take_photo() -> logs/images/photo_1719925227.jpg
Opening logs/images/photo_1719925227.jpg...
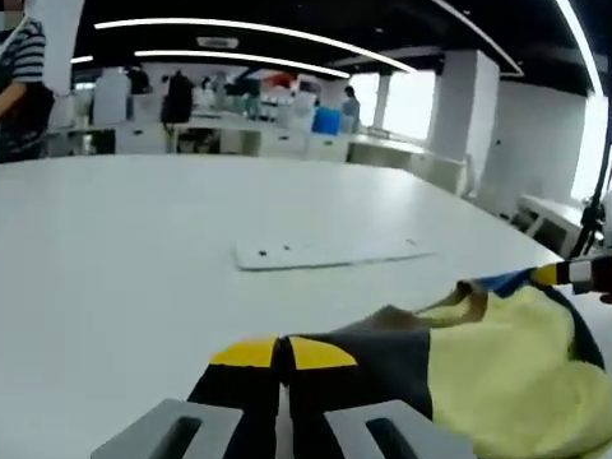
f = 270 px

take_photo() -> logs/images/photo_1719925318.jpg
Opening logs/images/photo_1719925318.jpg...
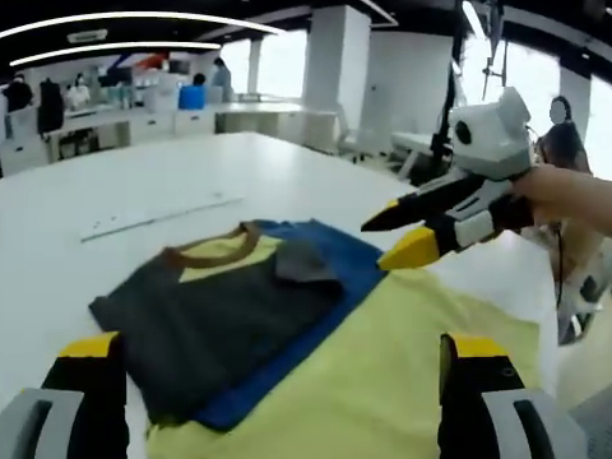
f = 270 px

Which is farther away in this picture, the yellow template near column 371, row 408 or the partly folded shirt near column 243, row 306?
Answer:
the partly folded shirt
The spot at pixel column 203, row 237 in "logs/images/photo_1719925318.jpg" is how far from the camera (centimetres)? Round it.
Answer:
35 cm
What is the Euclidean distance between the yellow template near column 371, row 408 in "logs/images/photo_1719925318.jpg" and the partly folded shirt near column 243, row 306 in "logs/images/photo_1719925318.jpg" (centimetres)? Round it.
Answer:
15 cm
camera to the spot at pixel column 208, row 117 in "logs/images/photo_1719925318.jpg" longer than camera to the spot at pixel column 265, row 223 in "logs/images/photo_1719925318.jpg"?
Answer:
yep
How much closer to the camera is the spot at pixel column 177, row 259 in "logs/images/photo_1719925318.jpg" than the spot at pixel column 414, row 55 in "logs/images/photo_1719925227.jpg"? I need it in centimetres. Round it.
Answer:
361 cm
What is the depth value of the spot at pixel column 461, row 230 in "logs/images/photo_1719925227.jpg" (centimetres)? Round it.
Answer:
49 cm
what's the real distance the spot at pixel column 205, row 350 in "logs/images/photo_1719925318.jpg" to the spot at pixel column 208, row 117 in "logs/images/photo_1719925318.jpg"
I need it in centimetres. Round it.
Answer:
237 cm
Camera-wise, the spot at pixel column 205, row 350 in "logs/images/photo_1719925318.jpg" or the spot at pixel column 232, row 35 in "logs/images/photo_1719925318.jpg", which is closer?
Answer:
the spot at pixel column 205, row 350 in "logs/images/photo_1719925318.jpg"
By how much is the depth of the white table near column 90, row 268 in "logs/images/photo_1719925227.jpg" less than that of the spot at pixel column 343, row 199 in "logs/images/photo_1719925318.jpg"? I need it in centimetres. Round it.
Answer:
33 cm
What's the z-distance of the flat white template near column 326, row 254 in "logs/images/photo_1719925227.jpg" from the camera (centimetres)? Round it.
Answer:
32 cm
